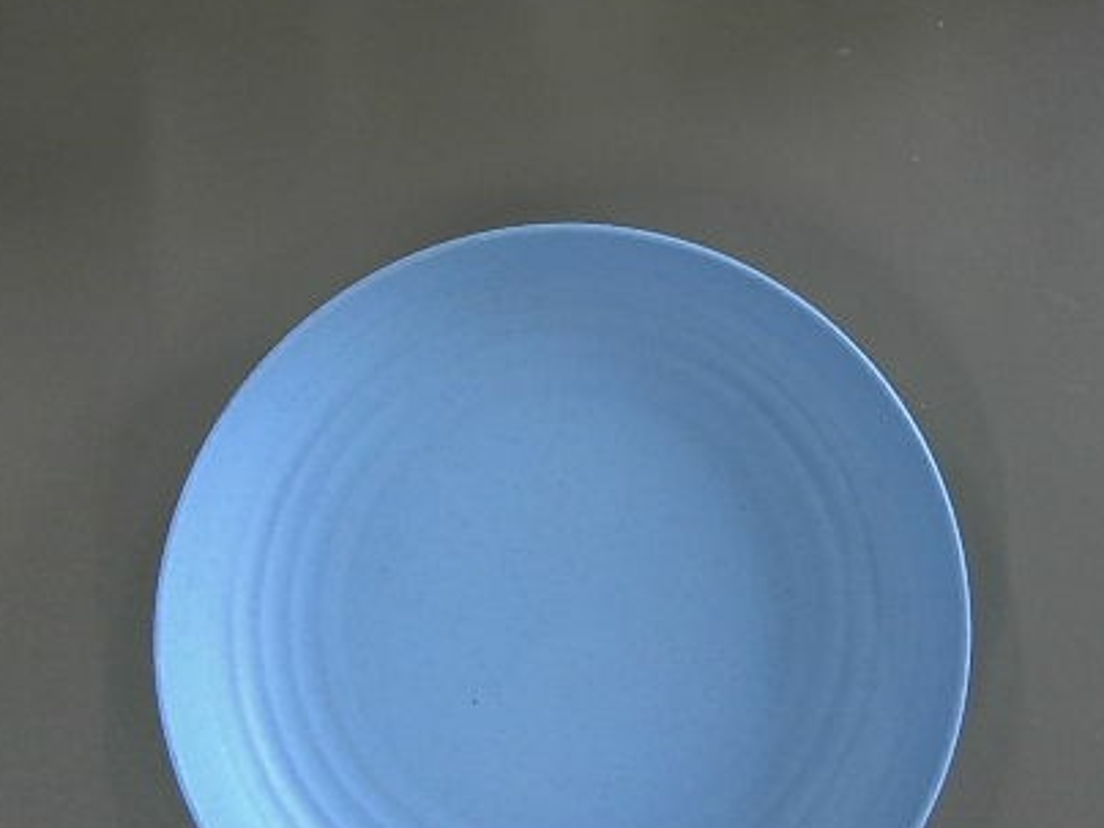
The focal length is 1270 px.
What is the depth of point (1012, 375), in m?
0.388
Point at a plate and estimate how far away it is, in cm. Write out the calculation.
Location: (567, 599)
Edges: (157, 597), (971, 597)
Span in the image = 971 − 157 = 814 px
Actual span ≈ 22.7 cm
Depth = focal length × actual span / span in the image = 1270 × 22.7 / 814 = 35.4 cm
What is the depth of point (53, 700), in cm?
36.9
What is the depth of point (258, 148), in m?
0.383
